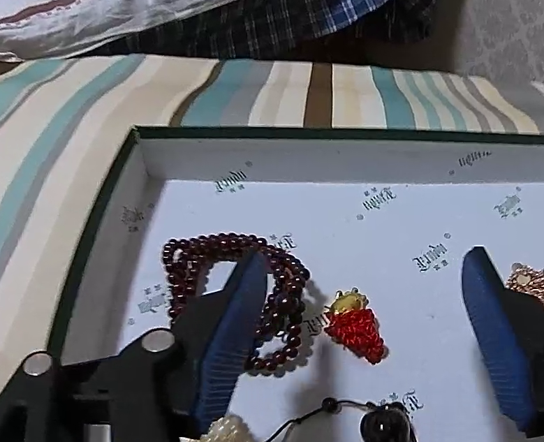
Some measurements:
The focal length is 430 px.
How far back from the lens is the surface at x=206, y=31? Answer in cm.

About 54.0 cm.

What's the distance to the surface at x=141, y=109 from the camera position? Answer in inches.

About 10.8 in.

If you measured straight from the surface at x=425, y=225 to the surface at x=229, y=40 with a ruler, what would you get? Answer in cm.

About 48.9 cm.

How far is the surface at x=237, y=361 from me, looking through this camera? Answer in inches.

About 3.8 in.

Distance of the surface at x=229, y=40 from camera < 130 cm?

Yes.

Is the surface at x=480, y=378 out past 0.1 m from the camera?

Yes.

